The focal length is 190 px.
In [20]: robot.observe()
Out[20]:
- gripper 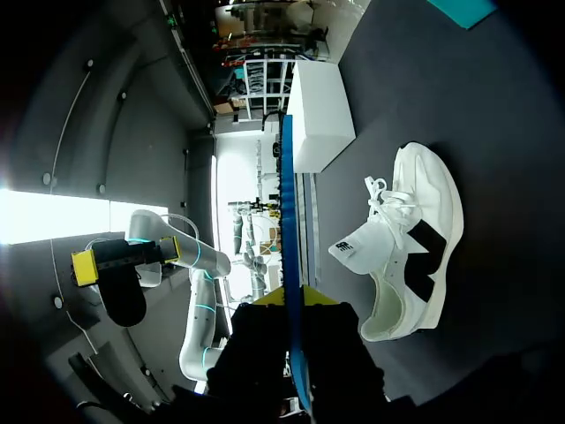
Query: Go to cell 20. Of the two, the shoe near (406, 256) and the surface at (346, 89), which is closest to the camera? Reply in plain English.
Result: Between the surface at (346, 89) and the shoe near (406, 256), the nearer to the camera turns out to be the shoe near (406, 256).
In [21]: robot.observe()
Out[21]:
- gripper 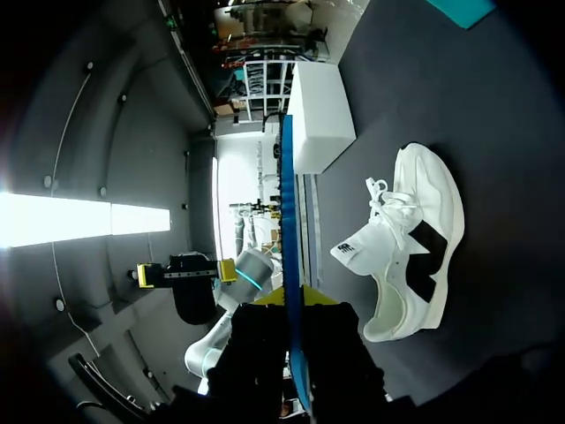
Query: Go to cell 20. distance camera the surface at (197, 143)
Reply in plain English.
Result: The depth of the surface at (197, 143) is 4.38 metres.
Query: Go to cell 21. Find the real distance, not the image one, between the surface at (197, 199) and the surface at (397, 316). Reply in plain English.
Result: The direct distance between the surface at (197, 199) and the surface at (397, 316) works out to 5.09 metres.
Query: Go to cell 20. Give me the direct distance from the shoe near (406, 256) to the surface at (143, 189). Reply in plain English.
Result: The vector from the shoe near (406, 256) to the surface at (143, 189) has a length of 3.84 metres.
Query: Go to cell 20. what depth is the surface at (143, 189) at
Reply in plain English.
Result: The surface at (143, 189) is at a depth of 2.57 metres.
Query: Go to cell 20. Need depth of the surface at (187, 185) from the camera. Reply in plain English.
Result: The image puts the surface at (187, 185) at a depth of 4.36 metres.
